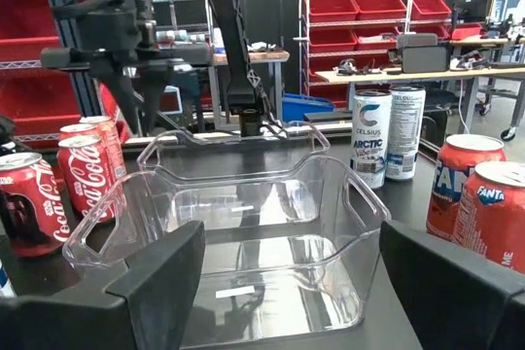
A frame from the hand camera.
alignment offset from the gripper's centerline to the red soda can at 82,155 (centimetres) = 25.8 left, 6.6 down
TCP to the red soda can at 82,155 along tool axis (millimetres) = 312
